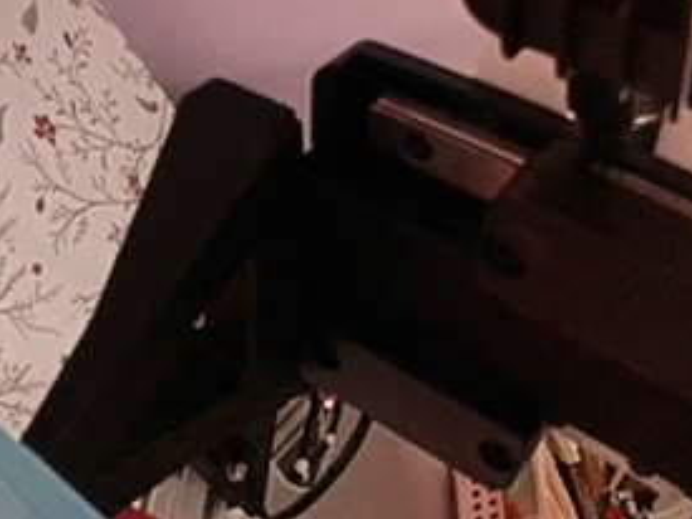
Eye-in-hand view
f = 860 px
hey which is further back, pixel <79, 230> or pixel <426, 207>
pixel <79, 230>
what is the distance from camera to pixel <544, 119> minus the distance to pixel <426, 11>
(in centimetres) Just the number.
-47.2
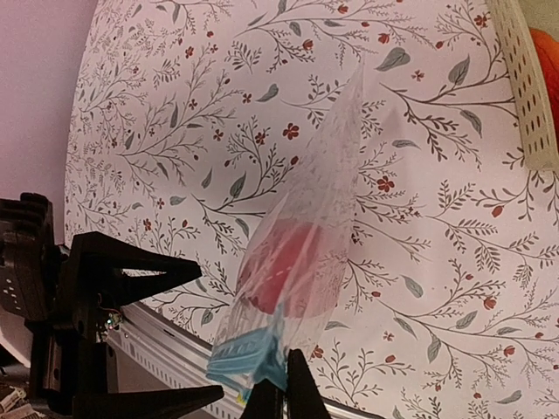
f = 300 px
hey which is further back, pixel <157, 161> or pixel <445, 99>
pixel <157, 161>
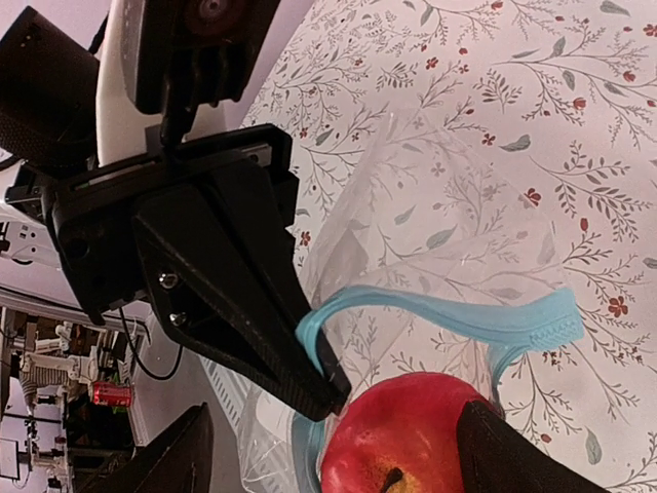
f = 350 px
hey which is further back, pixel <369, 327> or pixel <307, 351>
pixel <369, 327>
